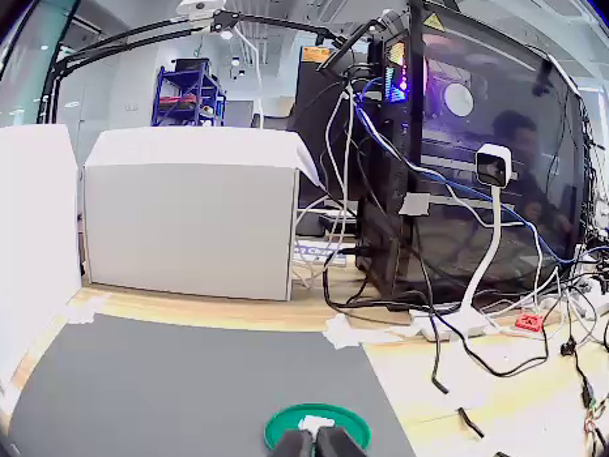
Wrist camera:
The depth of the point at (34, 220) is 0.327 m.
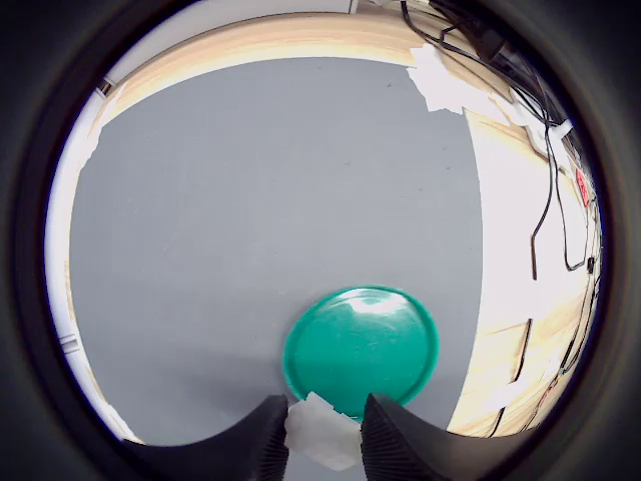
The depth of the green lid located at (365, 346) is 0.144 m.
